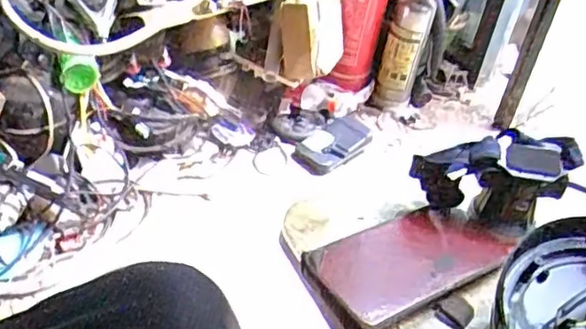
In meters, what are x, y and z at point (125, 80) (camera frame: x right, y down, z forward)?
(-0.343, -0.172, 1.269)

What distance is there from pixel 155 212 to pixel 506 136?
81.9 centimetres

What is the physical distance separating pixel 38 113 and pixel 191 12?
1.176 feet

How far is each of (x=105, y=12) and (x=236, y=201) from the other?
1.451 feet

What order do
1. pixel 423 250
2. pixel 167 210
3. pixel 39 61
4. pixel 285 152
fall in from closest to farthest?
pixel 423 250 < pixel 39 61 < pixel 167 210 < pixel 285 152

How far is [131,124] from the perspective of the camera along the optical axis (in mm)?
1231

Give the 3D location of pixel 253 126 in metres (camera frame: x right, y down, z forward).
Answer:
(-0.088, -0.086, 1.403)

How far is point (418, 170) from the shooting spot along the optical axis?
1.846 feet

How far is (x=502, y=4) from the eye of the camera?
157.0 cm

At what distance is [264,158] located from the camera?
1350mm

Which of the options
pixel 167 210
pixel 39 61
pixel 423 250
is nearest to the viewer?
pixel 423 250

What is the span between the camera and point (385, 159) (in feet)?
4.817

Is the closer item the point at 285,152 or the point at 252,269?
the point at 252,269

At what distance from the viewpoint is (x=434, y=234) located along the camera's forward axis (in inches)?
20.74

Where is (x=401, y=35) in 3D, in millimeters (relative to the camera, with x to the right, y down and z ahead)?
(244, -293, 1425)

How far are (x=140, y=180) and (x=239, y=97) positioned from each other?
0.324 m

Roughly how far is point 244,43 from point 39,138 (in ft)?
1.624

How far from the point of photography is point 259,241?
1198mm

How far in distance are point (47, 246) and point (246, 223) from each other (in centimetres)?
36.9

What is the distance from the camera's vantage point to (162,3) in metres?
1.214

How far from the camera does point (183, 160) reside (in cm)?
128.8

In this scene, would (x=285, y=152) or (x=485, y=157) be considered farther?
(x=285, y=152)

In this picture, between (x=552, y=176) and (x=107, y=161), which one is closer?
(x=552, y=176)
